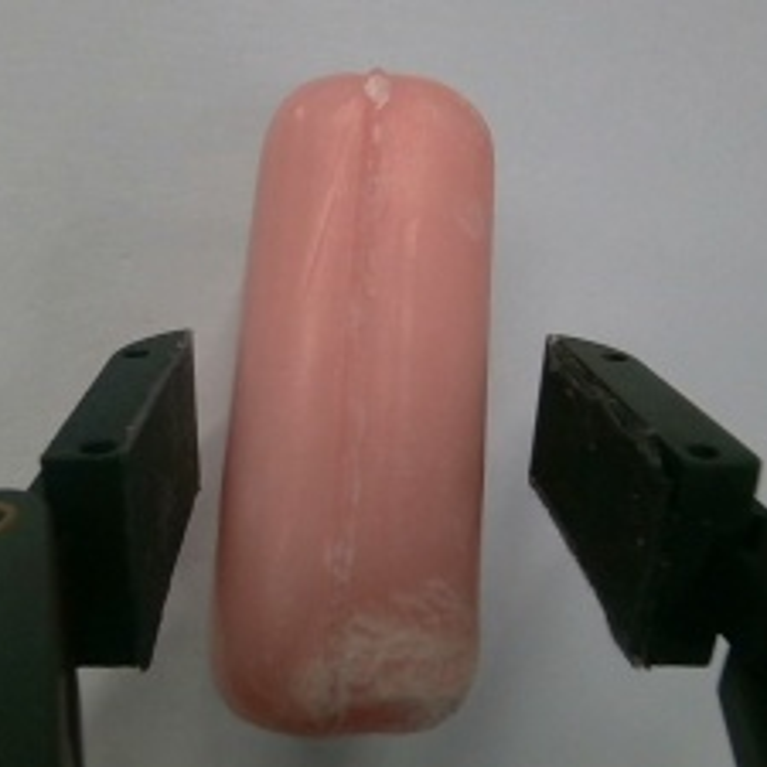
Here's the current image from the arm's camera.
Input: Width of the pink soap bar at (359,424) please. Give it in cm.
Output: Looks like 2.8 cm.
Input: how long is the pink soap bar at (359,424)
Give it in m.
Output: Around 0.075 m long.
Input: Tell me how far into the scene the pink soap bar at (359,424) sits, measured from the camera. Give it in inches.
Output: The camera is 3.1 in from the pink soap bar at (359,424).
